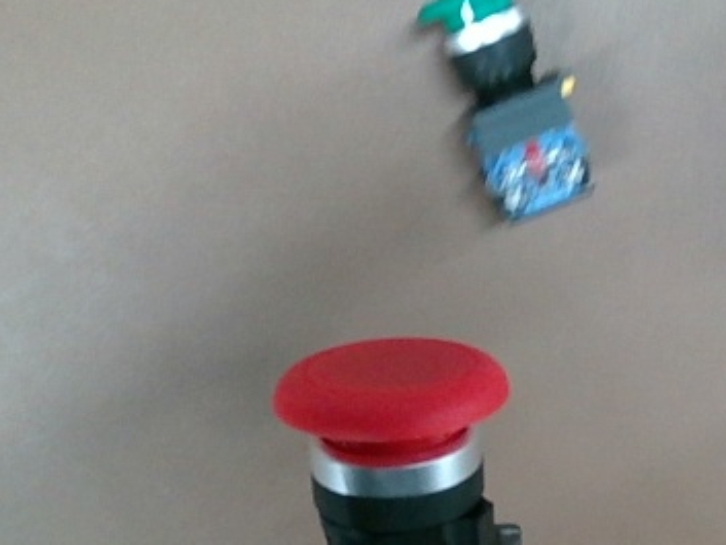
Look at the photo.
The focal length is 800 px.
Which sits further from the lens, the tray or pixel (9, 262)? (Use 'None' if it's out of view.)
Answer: None
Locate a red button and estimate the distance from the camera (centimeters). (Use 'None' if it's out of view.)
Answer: (393, 391), 12.9 centimetres
